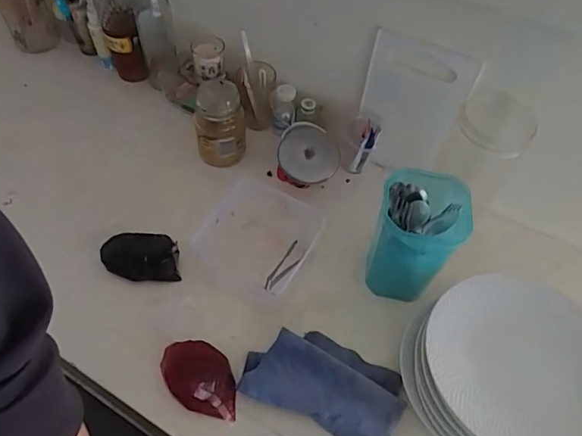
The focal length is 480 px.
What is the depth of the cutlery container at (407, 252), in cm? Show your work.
Opposite edges: (436, 173), (406, 302)
Physical size ≈ 17.2 cm
Apparent size = √((436 − 406)² + (302 − 173)²) = 132 px
Depth = focal length × physical size ÷ apparent size = 480 × 17.2 ÷ 132 = 62.5 cm
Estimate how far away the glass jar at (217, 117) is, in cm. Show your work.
Opposite edges: (215, 79), (224, 167)
Physical size ≈ 14.3 cm
Apparent size = √((224 − 215)² + (167 − 79)²) = 88 px
Depth = focal length × physical size ÷ apparent size = 480 × 14.3 ÷ 88 = 78.0 cm
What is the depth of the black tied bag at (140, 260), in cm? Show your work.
Opposite edges: (99, 255), (179, 256)
Physical size ≈ 11.2 cm
Apparent size = √((179 − 99)² + (256 − 255)²) = 80 px
Depth = focal length × physical size ÷ apparent size = 480 × 11.2 ÷ 80 = 67.2 cm
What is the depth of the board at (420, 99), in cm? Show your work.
Opposite edges: (428, 41), (389, 168)
Physical size ≈ 19.5 cm
Apparent size = √((428 − 389)² + (168 − 41)²) = 133 px
Depth = focal length × physical size ÷ apparent size = 480 × 19.5 ÷ 133 = 70.4 cm
